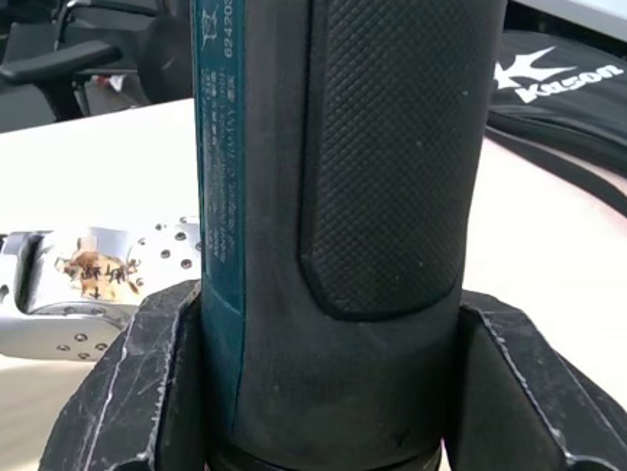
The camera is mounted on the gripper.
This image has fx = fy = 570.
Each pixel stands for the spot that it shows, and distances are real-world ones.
Calculate the distance from the spot at pixel (426, 176) to the spot at pixel (215, 5). Tell me briefly.
Just about 1.2 in.
How far are the spot at pixel (233, 234) and the spot at pixel (300, 307) from each other? Tell me briefly.
Close to 0.5 in.
Tell me the distance from the viewpoint to the spot at pixel (288, 152). Tell me briefly.
2.5 in, roughly.
how far the spot at pixel (209, 0) from the spot at pixel (611, 410)
Tell me briefly.
I get 2.5 in.
